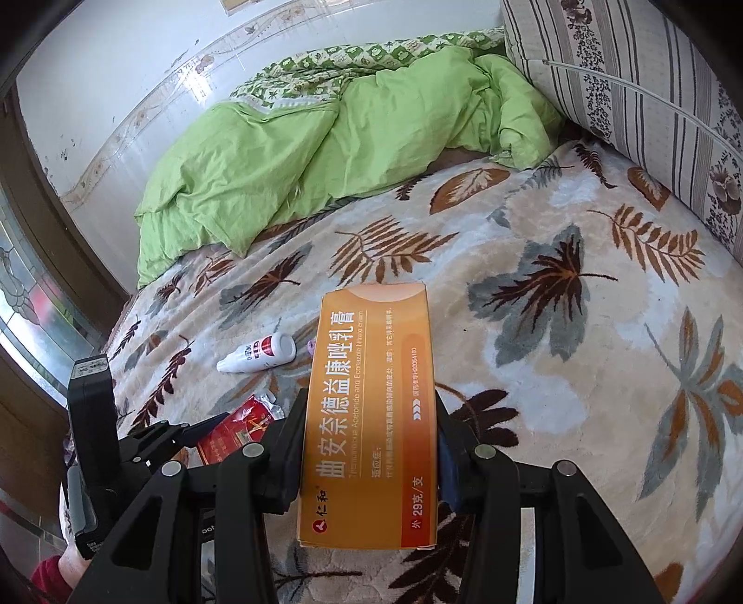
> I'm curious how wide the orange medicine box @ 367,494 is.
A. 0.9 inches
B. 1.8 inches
B
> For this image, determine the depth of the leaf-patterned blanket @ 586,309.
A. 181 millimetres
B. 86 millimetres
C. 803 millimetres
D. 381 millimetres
A
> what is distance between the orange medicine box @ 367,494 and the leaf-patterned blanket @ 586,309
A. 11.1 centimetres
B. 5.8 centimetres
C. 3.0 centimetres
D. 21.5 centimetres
D
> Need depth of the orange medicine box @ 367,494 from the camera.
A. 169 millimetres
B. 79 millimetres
B
